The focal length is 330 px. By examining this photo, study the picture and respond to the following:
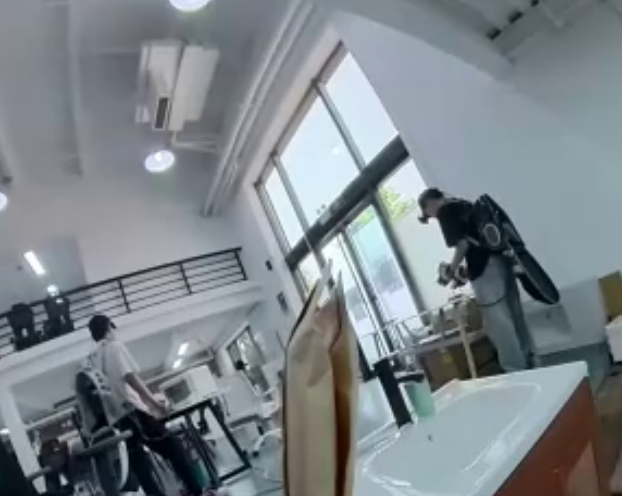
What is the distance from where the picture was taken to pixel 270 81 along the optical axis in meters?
5.07

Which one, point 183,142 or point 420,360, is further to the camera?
point 183,142

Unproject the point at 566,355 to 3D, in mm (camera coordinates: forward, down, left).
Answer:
(2091, 695, -2019)

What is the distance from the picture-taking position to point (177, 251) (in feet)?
22.19

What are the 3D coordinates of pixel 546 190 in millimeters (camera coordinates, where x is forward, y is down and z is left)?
(2486, -596, -1903)

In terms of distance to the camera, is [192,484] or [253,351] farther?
[253,351]

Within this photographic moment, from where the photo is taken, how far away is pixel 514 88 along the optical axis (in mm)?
2609

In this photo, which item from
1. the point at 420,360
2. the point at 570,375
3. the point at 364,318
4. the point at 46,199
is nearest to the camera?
the point at 570,375

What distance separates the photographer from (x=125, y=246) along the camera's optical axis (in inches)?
250.11

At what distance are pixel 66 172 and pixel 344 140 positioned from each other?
561.0cm

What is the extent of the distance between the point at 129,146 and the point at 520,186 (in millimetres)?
6570

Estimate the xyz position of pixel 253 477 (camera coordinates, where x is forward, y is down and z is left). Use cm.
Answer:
(206.6, 171.1, 47.2)

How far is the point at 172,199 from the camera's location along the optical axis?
717.8cm

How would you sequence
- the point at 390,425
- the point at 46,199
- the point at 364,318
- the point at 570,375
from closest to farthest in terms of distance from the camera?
the point at 570,375
the point at 390,425
the point at 364,318
the point at 46,199

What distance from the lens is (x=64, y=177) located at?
6.27 metres

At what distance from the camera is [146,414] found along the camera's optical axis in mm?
1873

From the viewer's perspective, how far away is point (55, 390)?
5113 millimetres

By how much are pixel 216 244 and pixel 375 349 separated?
4.24m

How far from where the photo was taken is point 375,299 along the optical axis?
4602 mm

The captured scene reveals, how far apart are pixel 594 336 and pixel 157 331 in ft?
21.42

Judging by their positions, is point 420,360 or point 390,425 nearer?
point 390,425

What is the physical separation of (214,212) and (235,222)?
25.99 inches

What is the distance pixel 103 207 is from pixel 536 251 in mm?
7301
